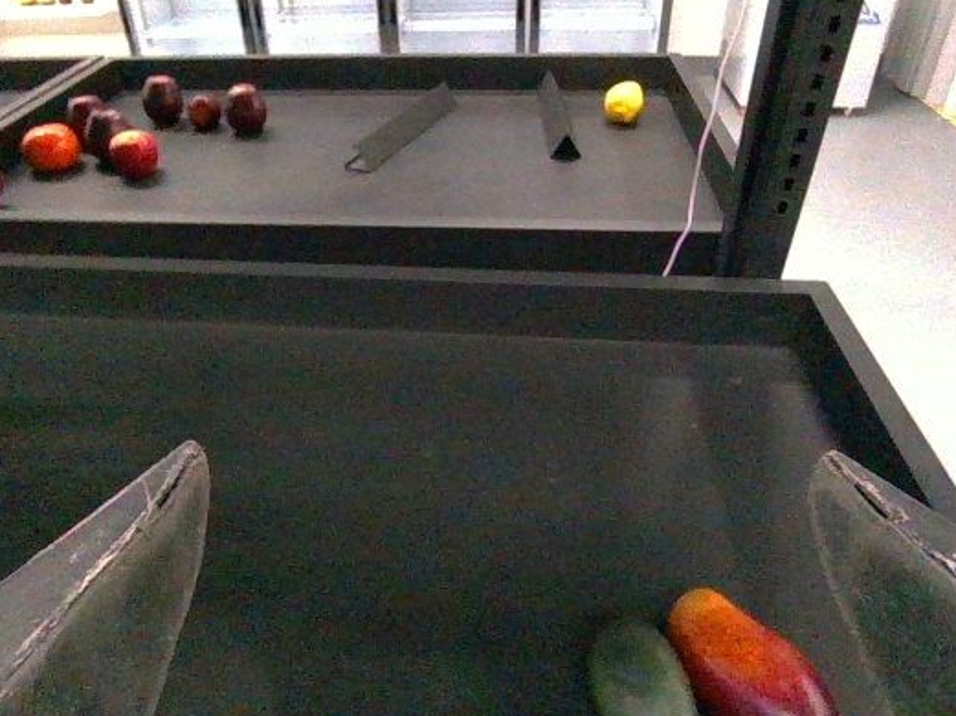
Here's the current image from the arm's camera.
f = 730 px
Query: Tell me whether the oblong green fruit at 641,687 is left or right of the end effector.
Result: right
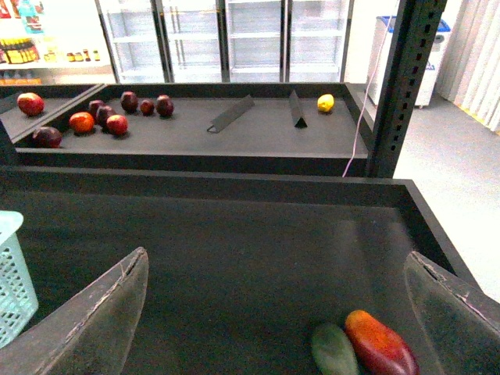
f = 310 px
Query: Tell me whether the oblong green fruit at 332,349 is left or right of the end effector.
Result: right
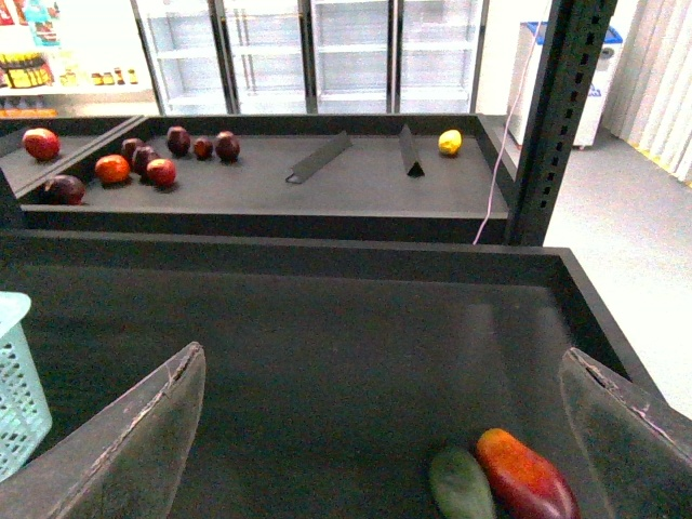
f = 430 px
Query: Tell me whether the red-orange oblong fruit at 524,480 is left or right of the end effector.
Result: right
